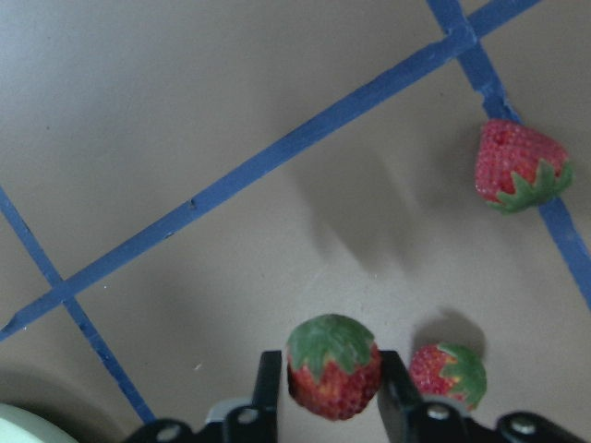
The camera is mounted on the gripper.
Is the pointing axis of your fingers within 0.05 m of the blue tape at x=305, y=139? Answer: no
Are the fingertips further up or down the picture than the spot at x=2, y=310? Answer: down
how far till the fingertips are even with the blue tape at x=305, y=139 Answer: 3.8 cm
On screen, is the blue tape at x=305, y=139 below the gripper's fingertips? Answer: no
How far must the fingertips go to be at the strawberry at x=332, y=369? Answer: 2.7 cm
